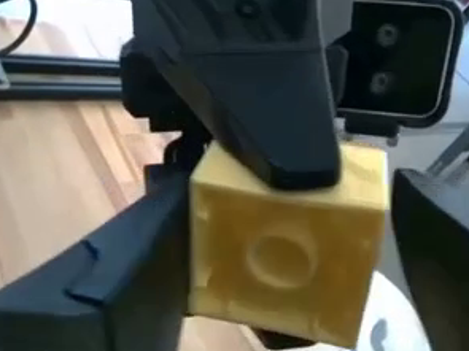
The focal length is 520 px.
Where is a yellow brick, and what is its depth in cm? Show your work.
Position in the image: (283, 243)
Opposite edges: (192, 244), (379, 246)
Apparent size = √((379 − 192)² + (246 − 244)²) = 187 px
Real size ≈ 3.2 cm
Distance = focal length × real size ÷ apparent size = 520 × 3.2 ÷ 187 = 8.9 cm
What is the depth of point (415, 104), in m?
0.193
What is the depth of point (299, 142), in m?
0.087
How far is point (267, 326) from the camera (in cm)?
9.4
